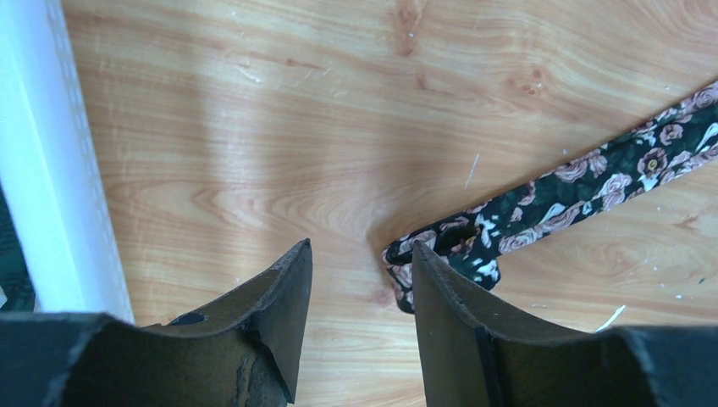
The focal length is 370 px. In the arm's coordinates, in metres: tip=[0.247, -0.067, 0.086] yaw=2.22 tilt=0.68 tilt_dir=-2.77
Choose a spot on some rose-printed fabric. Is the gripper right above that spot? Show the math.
Rose-printed fabric: at (666, 147)
Spot straight below the gripper: (333, 204)
Error right in the image ≈ 0.233 m
Error up in the image ≈ 0.035 m
Image right, in the arm's axes = (cos(yaw), sin(yaw)) = (cos(2.22), sin(2.22)) = (-0.605, 0.797)
Image up, in the arm's axes = (-sin(yaw), cos(yaw)) = (-0.797, -0.605)
Move = error right · image right + error up · image up = 0.233 · (-0.605, 0.797) + 0.035 · (-0.797, -0.605) = (-0.169, 0.165) m
New position = tip + move = (0.247, -0.067) + (-0.169, 0.165) = (0.078, 0.098) m
Distance to move = √((-0.169)² + 0.165²) = 0.236 m
Lined up (within 0.02 m)? 0.236 ≥ 0.02, so no
